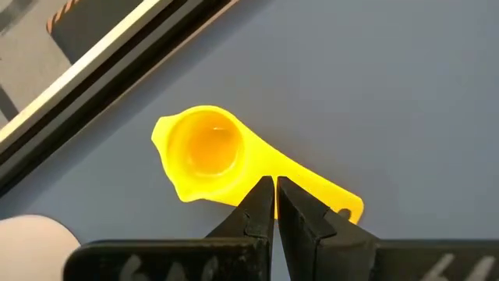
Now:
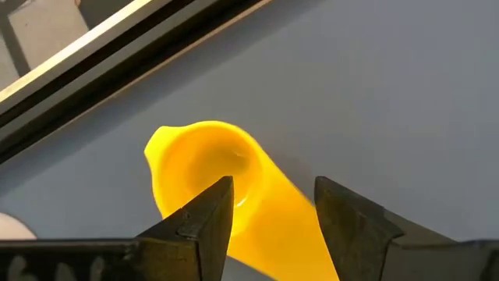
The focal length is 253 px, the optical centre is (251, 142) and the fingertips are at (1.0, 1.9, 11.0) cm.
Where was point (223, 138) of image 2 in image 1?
[208, 117]
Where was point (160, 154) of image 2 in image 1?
[164, 138]
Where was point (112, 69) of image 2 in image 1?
[105, 87]
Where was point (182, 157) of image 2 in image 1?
[181, 137]
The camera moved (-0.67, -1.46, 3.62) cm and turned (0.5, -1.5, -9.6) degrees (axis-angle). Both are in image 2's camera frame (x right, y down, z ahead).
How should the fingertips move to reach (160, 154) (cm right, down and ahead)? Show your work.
Match in image 1: (164, 138)
Lens distortion: small
Without the rotation = (164, 138) rotated by (-0.5, 1.5, 9.6) degrees = (173, 126)
Parallax in y = 126 - 154 = -28 px
Pixels from centre = 126 - 142 = -16 px
Depth = (focal length · move down - pixels from centre · move ahead) / parallax = (253 · (-1.46) - (-16) · 3.62) / (-28) = (-369.38 - (-57.92)) / (-28) = -311.46 / (-28) = 11.1 cm
Right of the camera = (x - centre x) · depth / focal length = (160 - 251) · 11.1 / 253 = -4.0 cm
Down from the camera = (y - centre y) · depth / focal length = (154 - 142) · 11.1 / 253 = 0.5 cm
From the fingertips = (right, down, depth) - fingertips = (-4.0, 0.5, 11.1) - (1.0, 1.9, 11.0) = (-5.0, -1.4, 0.1) cm
Would closing now pinch that exact spot? no
